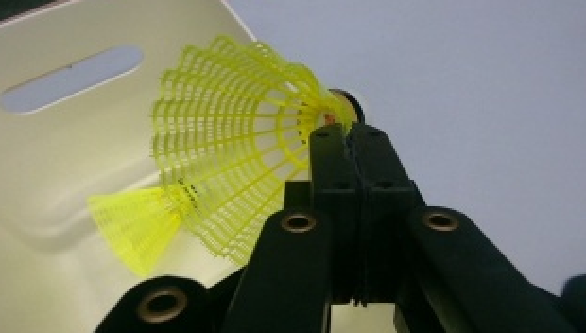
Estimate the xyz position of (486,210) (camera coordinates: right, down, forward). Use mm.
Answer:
(167, 38, 343)

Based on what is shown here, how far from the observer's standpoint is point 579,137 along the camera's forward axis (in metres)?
0.380

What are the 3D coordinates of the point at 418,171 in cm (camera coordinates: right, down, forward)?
(11.0, 0.4, 35.4)

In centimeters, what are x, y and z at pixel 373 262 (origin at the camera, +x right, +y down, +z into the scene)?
(1.8, 2.1, 8.8)

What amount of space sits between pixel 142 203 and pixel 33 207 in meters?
0.081

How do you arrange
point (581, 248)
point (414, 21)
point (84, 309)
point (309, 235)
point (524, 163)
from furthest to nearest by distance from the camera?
point (414, 21) → point (524, 163) → point (581, 248) → point (84, 309) → point (309, 235)

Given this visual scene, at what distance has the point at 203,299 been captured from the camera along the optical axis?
2.54 inches

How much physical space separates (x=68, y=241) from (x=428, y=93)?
330 millimetres

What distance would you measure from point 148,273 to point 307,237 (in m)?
0.260

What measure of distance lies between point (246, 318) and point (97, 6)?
0.733 feet

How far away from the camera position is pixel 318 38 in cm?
40.7

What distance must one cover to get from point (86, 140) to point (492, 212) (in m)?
0.325

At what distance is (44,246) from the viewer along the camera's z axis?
11.98 inches

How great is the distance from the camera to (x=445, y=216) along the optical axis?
0.258 ft

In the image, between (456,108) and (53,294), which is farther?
(456,108)

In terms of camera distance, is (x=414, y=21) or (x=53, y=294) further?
(x=414, y=21)

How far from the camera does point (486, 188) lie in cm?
35.2

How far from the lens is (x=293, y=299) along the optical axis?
60 millimetres

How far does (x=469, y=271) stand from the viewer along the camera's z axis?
0.063 metres

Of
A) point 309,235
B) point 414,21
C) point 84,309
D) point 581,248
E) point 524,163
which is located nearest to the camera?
point 309,235

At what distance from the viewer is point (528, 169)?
1.188 feet

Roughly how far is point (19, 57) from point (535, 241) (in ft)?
1.272
